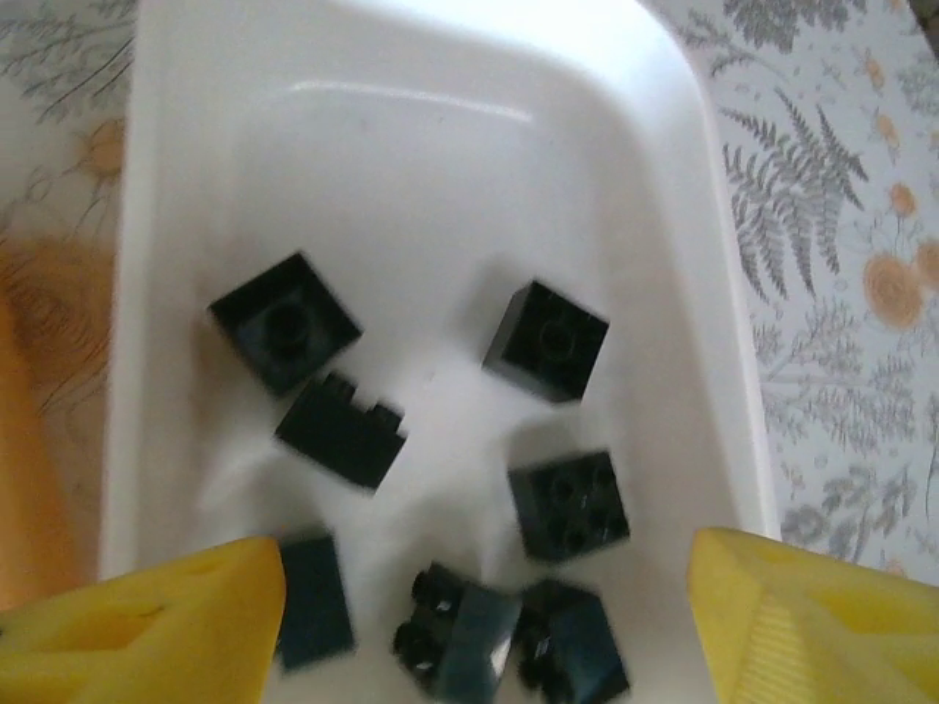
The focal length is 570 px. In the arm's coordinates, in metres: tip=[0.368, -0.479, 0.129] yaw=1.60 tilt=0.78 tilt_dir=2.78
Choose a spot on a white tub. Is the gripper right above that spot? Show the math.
White tub: at (418, 167)
Where the gripper would land: (375, 534)
Gap right in the picture: about 0.011 m
Gap up in the picture: about 0.131 m
Picture right, in the arm's axes = (cos(yaw), sin(yaw)) = (cos(1.60), sin(1.60)) = (-0.029, 1.000)
Picture up, in the arm's axes = (-sin(yaw), cos(yaw)) = (-1.000, -0.029)
Move = gap right * picture right + gap up * picture up = 0.011 * (-0.029, 1.000) + 0.131 * (-1.000, -0.029) = (-0.131, 0.007) m
Target = tip + move = (0.368, -0.479) + (-0.131, 0.007) = (0.237, -0.472) m
Length of the move = sqrt((-0.131)^2 + 0.007^2) = 0.131 m
Lined up (within 0.02 m)? 0.131 >= 0.02, so no
